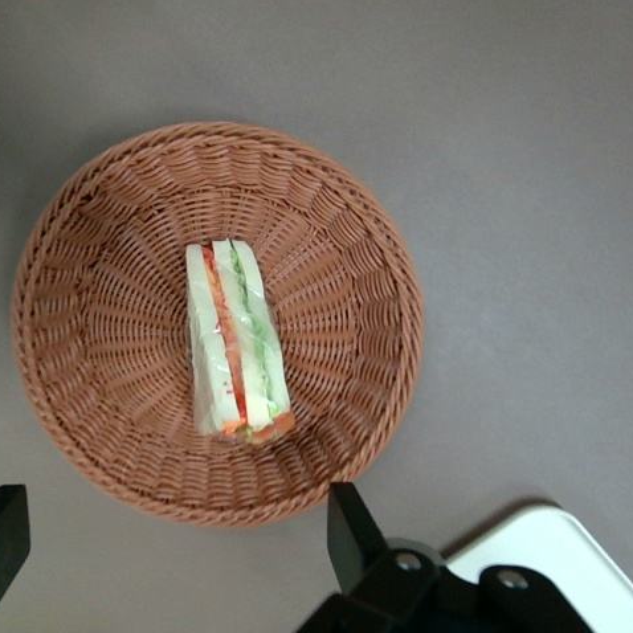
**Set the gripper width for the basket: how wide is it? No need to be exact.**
0.29 m.

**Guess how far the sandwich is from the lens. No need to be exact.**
0.31 m.

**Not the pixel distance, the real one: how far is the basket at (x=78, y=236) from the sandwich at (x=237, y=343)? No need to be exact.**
0.15 m.

